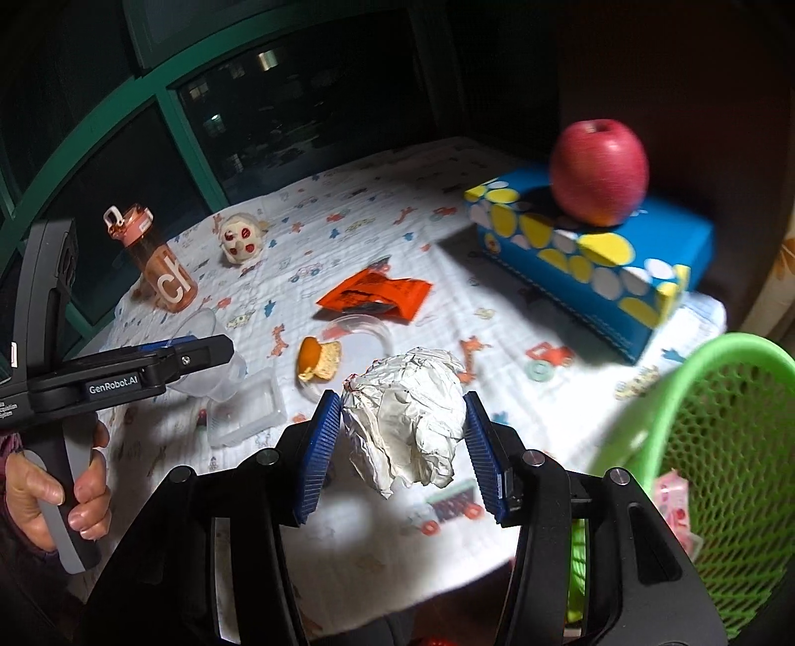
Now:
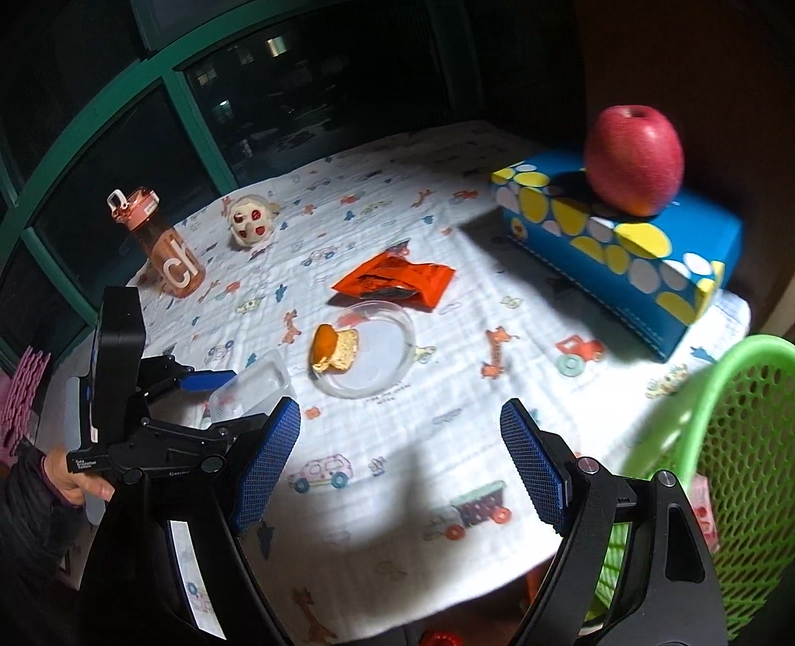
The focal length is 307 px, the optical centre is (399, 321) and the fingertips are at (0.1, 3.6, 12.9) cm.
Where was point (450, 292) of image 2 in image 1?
[427, 306]
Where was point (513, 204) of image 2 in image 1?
[485, 220]
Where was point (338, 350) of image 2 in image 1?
[322, 361]
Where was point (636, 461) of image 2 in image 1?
[604, 461]
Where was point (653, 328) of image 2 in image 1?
[620, 332]
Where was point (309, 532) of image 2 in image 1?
[295, 529]
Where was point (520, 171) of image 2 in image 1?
[492, 188]
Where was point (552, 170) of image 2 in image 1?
[523, 186]
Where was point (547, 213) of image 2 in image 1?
[516, 228]
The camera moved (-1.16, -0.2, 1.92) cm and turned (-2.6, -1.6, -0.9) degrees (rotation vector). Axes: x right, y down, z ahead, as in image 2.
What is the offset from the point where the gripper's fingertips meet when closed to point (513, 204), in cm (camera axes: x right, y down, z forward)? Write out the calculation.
Same point in image 1: (485, 220)
Lens distortion: too large to triangulate
Estimated depth ≈ 26.1 cm
Right of the camera ≈ 10.7 cm
Down from the camera ≈ -11.0 cm
From the fingertips = (right, down, depth) - fingertips = (10.7, -11.0, 26.1) - (0.1, 3.6, 12.9) = (10.6, -14.6, 13.2) cm
Would closing now pinch that exact spot? no
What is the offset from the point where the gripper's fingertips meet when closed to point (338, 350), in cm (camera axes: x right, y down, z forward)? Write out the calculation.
Same point in image 1: (322, 361)
Lens distortion: small
Corrected for the turn = (322, 361) rotated by (2.6, 1.6, 0.9) degrees = (331, 346)
Shift in x = 331 - 338 = -7 px, too small to triangulate
Estimated depth ≈ 26.8 cm
Right of the camera = (x - centre x) × depth / focal length = (338 - 399) × 26.8 / 307 = -5.3 cm
Down from the camera = (y - centre y) × depth / focal length = (350 - 321) × 26.8 / 307 = 2.5 cm
From the fingertips = (right, down, depth) - fingertips = (-5.3, 2.5, 26.8) - (0.1, 3.6, 12.9) = (-5.4, -1.1, 13.9) cm
Would closing now pinch that exact spot? no
